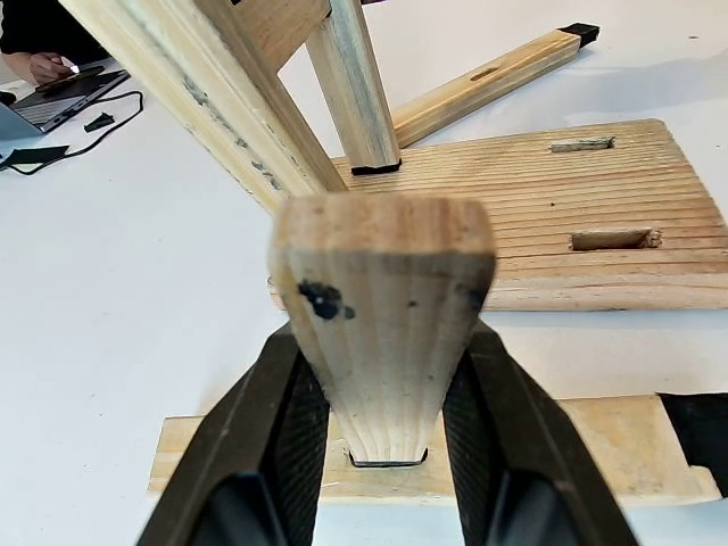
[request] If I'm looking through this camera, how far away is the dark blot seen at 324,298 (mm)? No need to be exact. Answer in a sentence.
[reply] Judging by eye, the dark blot seen at 324,298 is 54 millimeters from the camera.
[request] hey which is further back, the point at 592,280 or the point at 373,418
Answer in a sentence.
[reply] Comparing the point at 592,280 with the point at 373,418, the object at greater depth is the point at 592,280.
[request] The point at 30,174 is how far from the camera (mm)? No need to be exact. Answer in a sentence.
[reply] From the viewpoint of this photo, the point at 30,174 is 483 millimeters away.
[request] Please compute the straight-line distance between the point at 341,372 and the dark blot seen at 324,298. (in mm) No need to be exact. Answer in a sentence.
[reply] The distance from the point at 341,372 to the dark blot seen at 324,298 is 20 millimeters.
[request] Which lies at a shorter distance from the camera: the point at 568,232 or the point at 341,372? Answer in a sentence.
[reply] Checking the point at 568,232 against the point at 341,372, the one with less depth is the point at 341,372.
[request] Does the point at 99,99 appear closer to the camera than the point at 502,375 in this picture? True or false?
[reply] false
